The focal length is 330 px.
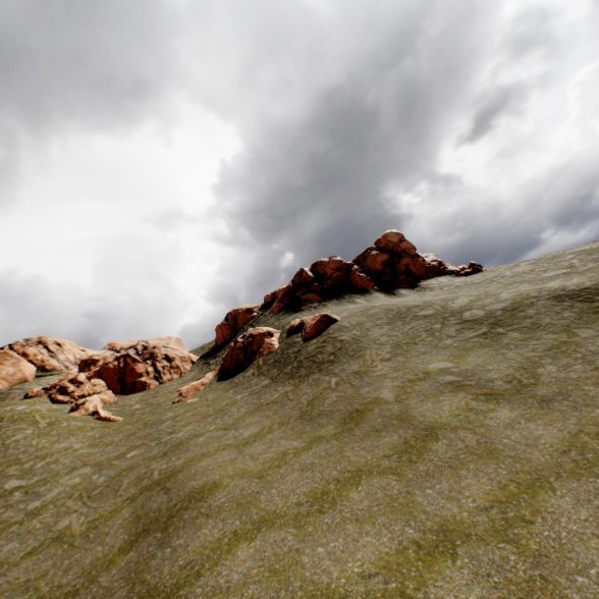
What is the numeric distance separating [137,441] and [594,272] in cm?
3233

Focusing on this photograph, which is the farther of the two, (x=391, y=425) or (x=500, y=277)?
(x=500, y=277)

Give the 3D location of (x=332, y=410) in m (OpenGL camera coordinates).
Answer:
(1.45, -4.86, -14.25)

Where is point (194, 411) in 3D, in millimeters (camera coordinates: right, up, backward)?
(-7034, -7502, -21823)

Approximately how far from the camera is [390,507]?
25.4 ft

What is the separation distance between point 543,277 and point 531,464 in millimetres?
23561

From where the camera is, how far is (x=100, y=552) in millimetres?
9827

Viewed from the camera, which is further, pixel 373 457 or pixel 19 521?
pixel 19 521

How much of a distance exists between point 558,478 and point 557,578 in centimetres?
289

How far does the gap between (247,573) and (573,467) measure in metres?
7.77

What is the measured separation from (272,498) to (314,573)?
3260 mm

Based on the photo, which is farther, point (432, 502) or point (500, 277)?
point (500, 277)

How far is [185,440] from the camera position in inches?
639

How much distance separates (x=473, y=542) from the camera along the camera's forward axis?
627cm

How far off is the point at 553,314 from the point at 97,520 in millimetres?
21554

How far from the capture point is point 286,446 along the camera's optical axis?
1249 centimetres

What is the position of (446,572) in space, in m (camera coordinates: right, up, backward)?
(2.58, -4.79, -5.73)

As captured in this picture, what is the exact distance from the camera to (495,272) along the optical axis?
110 feet

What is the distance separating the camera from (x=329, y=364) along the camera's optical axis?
19693 mm

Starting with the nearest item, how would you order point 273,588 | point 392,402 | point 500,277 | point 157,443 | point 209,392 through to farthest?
point 273,588 < point 392,402 < point 157,443 < point 209,392 < point 500,277

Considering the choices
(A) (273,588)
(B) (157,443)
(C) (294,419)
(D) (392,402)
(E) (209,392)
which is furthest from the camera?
(E) (209,392)

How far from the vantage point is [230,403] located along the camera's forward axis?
2034 cm

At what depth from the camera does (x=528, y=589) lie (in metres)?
5.18
